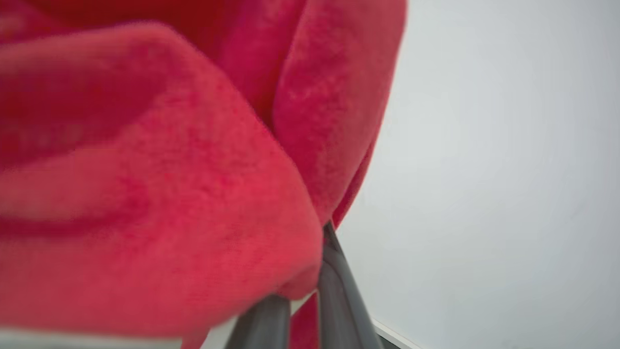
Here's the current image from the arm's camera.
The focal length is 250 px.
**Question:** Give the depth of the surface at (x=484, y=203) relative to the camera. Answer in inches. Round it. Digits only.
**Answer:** 16

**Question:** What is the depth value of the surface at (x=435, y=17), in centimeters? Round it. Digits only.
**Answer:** 40

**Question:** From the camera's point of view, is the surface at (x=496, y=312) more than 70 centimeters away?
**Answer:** No.

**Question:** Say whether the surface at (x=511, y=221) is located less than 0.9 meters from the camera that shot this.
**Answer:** Yes.

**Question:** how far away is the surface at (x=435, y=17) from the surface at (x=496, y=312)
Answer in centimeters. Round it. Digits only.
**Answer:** 53

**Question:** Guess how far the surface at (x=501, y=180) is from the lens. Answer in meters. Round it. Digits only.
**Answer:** 0.39

